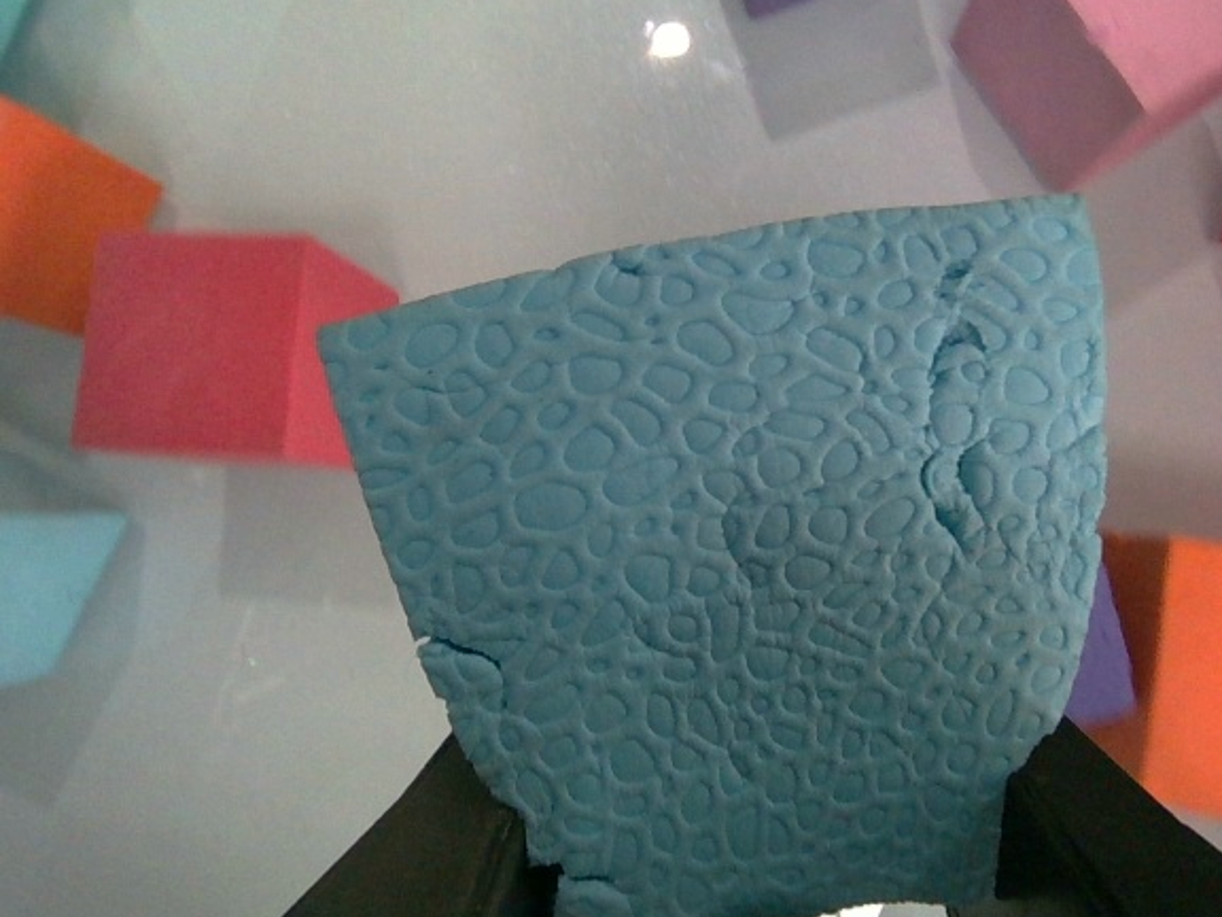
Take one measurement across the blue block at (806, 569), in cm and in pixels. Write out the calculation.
Actual size ≈ 5.4 cm
Opposite edges: (411, 617), (1096, 535)
Size in pixels = √((1096 − 411)² + (617 − 535)²) = 690 px
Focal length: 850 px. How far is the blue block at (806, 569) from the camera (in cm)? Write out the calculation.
Distance from the camera = focal length × actual size / size in pixels = 850 × 5.4 / 690 = 6.7 cm
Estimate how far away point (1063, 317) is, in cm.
6.6
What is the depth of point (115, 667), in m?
0.264
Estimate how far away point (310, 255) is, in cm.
20.9
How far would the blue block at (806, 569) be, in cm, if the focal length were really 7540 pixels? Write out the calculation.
Distance from the camera = focal length × actual size / size in pixels = 7540 × 5.4 / 690 = 59.0 cm
